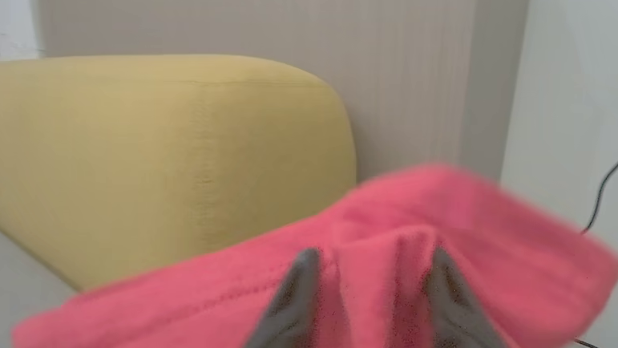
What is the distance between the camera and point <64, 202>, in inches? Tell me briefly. The estimated depth of point <64, 202> from the camera is 27 inches.
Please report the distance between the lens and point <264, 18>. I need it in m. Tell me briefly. Measured from the camera, point <264, 18> is 0.78 meters away.
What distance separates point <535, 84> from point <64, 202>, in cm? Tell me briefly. Going straight from point <535, 84> to point <64, 202> covers 83 centimeters.
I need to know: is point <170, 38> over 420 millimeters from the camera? Yes
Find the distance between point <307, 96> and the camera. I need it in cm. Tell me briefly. The distance between the lens and point <307, 96> is 56 centimeters.
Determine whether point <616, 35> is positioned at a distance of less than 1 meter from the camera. Yes
